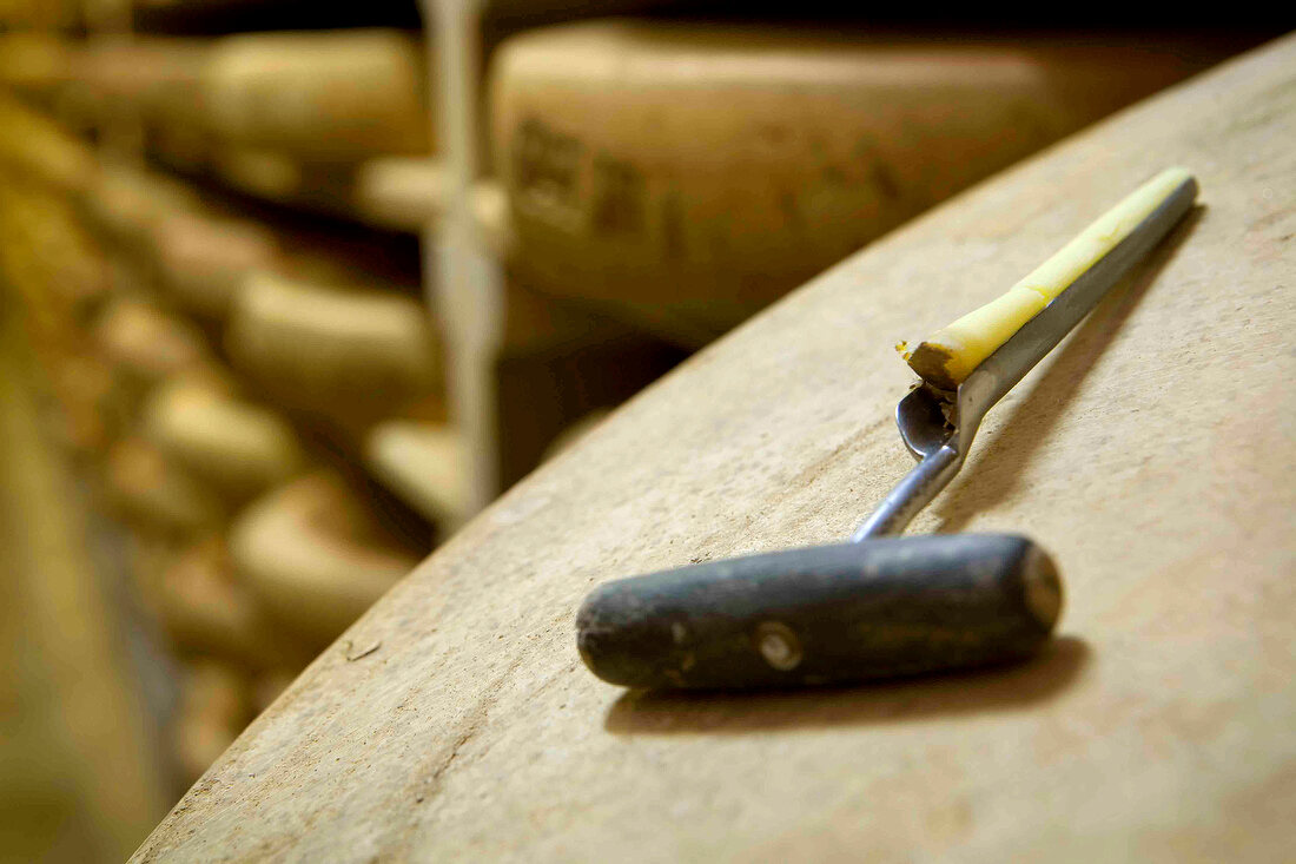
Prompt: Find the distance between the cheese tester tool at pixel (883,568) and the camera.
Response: Estimated at 33.1 cm.

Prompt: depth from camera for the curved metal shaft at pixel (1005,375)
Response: The curved metal shaft at pixel (1005,375) sits about 41.4 cm away.

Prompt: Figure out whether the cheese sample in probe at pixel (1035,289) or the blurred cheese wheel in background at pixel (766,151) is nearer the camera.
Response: The cheese sample in probe is nearer the lens.

